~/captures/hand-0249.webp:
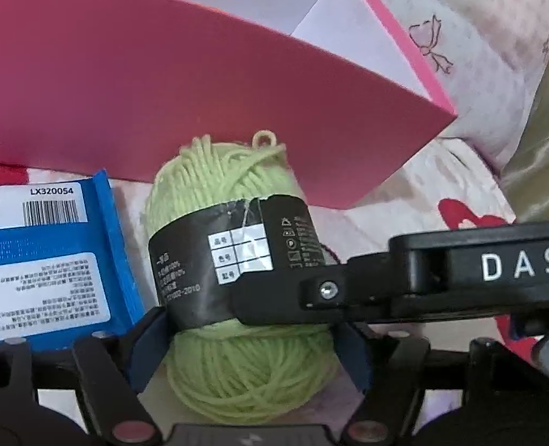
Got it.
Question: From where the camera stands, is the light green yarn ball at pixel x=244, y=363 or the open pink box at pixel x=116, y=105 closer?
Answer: Should be the light green yarn ball.

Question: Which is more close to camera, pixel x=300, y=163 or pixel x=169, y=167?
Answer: It's pixel x=169, y=167.

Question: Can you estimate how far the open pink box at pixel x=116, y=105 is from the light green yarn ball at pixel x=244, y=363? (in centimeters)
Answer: The distance is about 11.6 centimetres.

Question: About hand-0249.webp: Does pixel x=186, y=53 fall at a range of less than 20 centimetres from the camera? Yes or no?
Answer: yes

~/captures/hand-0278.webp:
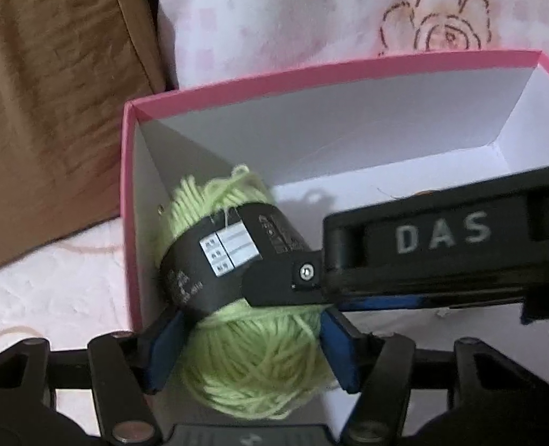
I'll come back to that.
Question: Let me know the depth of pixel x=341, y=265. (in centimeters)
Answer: The depth is 9.0 centimetres.

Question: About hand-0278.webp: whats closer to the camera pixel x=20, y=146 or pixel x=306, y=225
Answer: Pixel x=20, y=146, I think.

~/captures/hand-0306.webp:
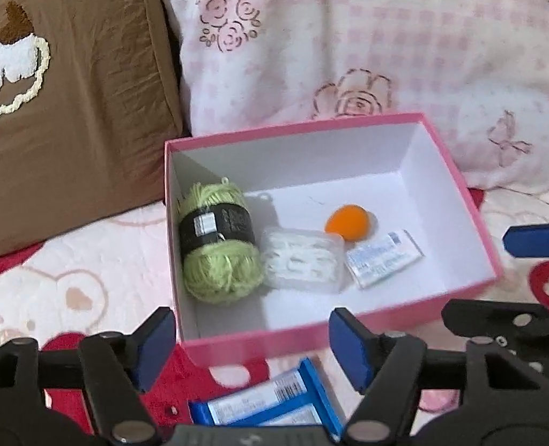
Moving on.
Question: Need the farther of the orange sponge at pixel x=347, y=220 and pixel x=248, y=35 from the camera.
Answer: The orange sponge at pixel x=347, y=220.

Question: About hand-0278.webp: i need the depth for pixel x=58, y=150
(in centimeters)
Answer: Its depth is about 22.2 centimetres.

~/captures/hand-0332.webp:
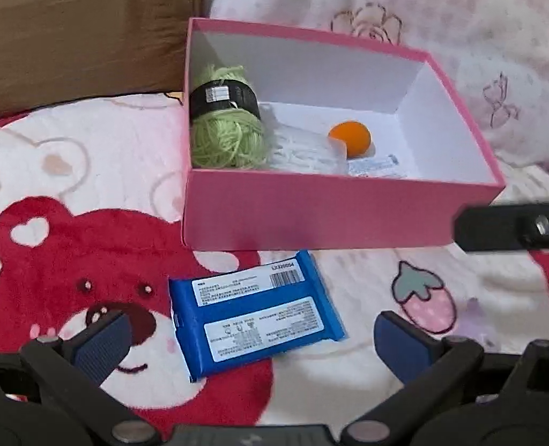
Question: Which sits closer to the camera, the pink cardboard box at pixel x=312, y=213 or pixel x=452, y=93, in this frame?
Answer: The pink cardboard box at pixel x=312, y=213 is the nearer one.

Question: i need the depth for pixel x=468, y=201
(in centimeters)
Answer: The camera is 33.3 centimetres from pixel x=468, y=201.

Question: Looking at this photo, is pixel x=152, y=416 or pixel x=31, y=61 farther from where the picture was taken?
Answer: It's pixel x=31, y=61.

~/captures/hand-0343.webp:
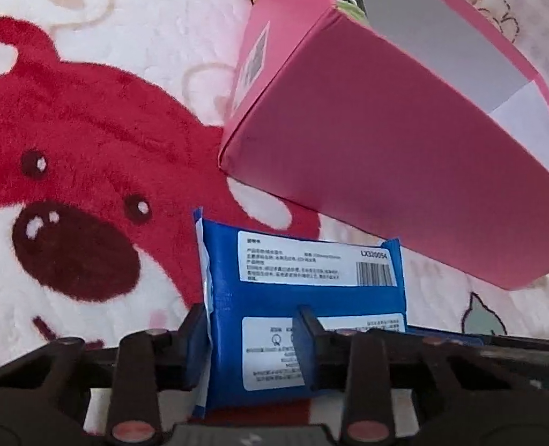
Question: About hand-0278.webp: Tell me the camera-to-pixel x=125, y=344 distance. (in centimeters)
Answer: Roughly 10.2 centimetres.

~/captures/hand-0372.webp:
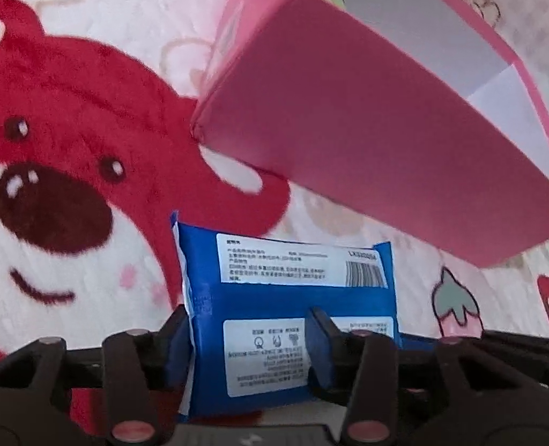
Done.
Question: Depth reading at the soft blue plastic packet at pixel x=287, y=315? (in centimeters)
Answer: The camera is 15.4 centimetres from the soft blue plastic packet at pixel x=287, y=315.

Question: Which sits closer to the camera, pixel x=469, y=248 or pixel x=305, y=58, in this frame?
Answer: Looks like pixel x=305, y=58.

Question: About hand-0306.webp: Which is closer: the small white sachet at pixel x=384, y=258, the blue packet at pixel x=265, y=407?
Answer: Should be the blue packet.

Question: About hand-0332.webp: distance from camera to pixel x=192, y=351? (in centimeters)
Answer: Depth: 27.9 centimetres.

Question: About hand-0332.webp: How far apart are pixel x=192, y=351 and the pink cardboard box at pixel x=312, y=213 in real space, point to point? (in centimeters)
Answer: Best guess: 14.0 centimetres.

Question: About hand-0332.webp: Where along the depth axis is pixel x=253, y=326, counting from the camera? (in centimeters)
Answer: Close to 29.7 centimetres.

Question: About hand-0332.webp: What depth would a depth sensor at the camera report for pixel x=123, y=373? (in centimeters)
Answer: 26.3 centimetres.

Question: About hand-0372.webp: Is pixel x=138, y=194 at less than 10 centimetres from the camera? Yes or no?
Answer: no

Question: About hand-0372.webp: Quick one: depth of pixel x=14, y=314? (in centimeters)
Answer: 12.2 centimetres.

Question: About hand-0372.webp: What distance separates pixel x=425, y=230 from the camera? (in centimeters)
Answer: Pixel x=425, y=230 sits about 27.3 centimetres away.

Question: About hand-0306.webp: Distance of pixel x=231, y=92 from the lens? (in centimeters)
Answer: About 41.0 centimetres.

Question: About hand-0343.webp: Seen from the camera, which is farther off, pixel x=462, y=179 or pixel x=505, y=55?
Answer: It would be pixel x=505, y=55.

